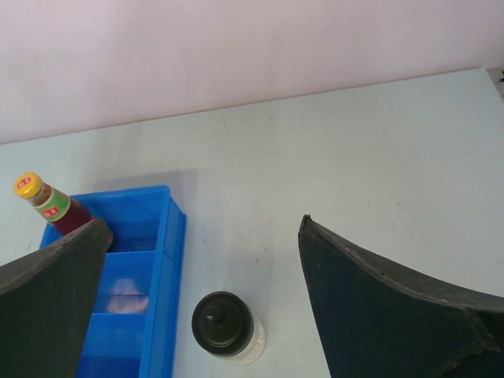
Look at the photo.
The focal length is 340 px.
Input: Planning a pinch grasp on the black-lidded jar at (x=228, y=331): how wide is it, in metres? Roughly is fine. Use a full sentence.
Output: Side to side, the width of the black-lidded jar at (x=228, y=331) is about 0.06 m.
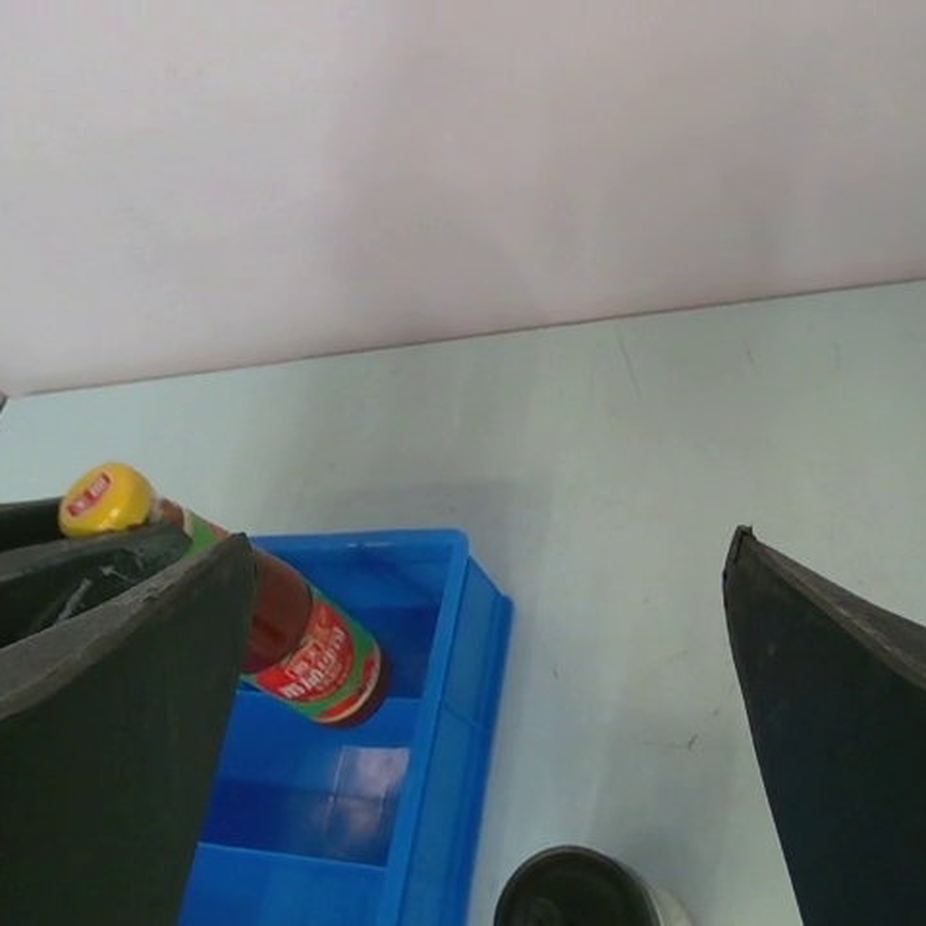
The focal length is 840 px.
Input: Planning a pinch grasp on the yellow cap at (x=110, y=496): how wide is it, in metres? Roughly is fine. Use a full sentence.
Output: Side to side, the width of the yellow cap at (x=110, y=496) is about 0.03 m.
